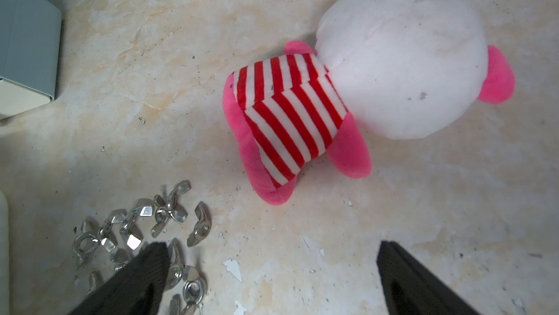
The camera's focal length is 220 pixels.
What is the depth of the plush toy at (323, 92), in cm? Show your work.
Physical span ≈ 16.7 cm
Edges: (237, 140), (476, 10)
Apparent span = √((476 - 237)² + (140 - 10)²) = 272 px
Depth = focal length · physical span / apparent span = 220 · 16.7 / 272 = 13.5 cm
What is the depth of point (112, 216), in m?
0.223
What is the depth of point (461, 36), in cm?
13.0
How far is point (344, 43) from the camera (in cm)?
14.7
